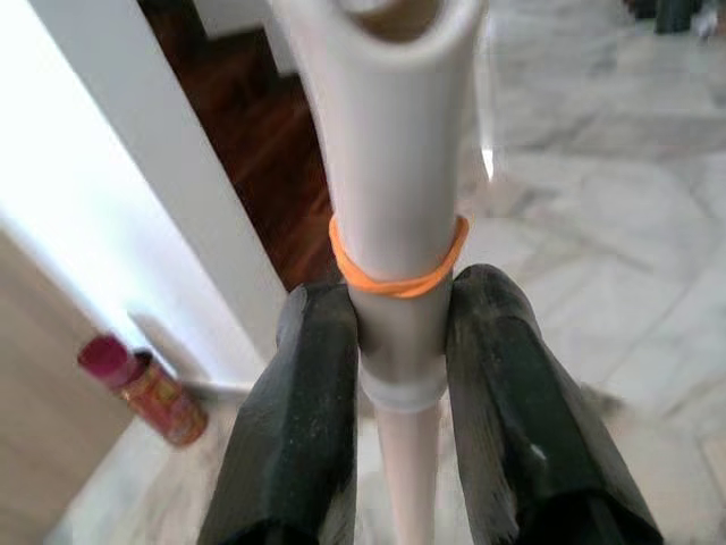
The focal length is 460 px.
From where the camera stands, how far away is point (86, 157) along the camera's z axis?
709mm

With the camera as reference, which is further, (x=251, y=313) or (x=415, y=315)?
(x=251, y=313)

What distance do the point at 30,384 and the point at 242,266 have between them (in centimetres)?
51.8

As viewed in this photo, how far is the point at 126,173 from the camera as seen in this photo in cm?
70.8

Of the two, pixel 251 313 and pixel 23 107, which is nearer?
pixel 23 107

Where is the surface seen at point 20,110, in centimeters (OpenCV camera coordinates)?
(-51.6, -24.2, 68.3)

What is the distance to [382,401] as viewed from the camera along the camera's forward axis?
10.8cm

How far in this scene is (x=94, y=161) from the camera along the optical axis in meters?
0.71

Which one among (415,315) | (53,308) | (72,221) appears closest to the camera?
(415,315)

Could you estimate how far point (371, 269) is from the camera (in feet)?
0.25

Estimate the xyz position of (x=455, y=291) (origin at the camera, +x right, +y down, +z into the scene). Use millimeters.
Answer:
(17, 4, 90)

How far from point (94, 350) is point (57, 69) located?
53.9 cm

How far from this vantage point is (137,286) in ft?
2.96

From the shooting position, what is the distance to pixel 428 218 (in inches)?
2.77

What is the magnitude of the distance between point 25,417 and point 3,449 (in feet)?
0.21

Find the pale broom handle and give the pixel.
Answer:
(391, 170)

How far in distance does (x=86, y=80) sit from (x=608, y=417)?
104.0 cm

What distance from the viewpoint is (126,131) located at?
69.6cm
